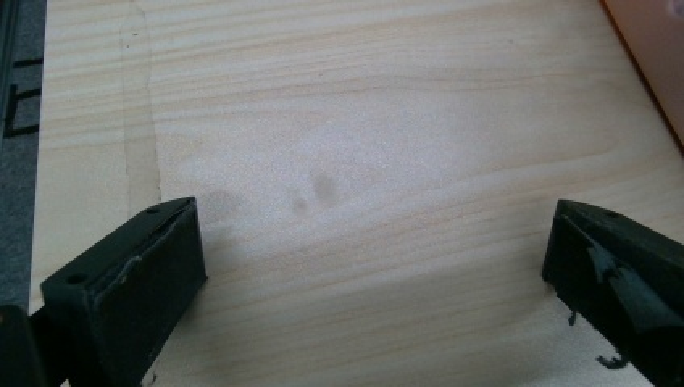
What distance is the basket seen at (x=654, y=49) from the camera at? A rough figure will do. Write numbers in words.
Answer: Four inches.
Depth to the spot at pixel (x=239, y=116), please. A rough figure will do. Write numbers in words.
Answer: Four inches.
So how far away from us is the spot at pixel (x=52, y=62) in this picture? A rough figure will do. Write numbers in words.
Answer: Five inches.
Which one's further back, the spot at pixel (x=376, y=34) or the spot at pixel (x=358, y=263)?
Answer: The spot at pixel (x=376, y=34).
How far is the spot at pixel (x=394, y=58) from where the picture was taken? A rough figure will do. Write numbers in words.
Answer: Five inches.
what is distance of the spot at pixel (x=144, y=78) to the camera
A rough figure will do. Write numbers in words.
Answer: Five inches.
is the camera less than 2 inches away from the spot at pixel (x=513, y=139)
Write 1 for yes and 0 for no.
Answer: 0
